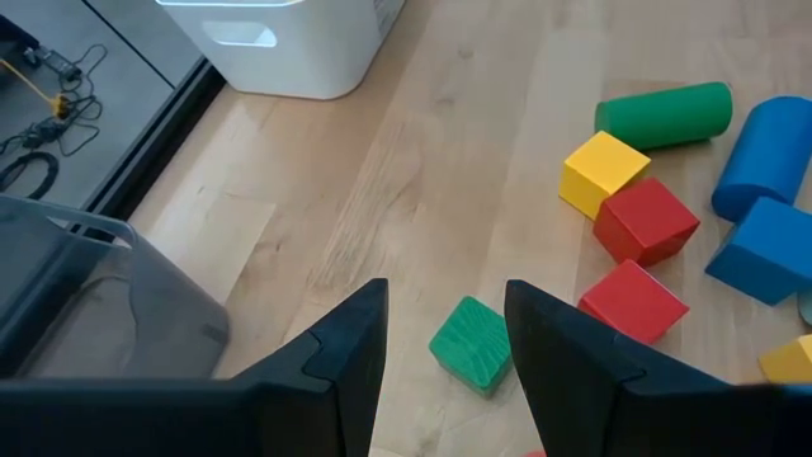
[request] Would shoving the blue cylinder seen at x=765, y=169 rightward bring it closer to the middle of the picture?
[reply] no
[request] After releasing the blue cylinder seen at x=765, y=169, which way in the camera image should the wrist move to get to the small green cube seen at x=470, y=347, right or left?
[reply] left
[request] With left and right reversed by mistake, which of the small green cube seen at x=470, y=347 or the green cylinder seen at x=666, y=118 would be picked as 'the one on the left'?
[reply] the green cylinder
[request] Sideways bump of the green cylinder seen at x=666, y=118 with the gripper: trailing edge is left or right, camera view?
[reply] left
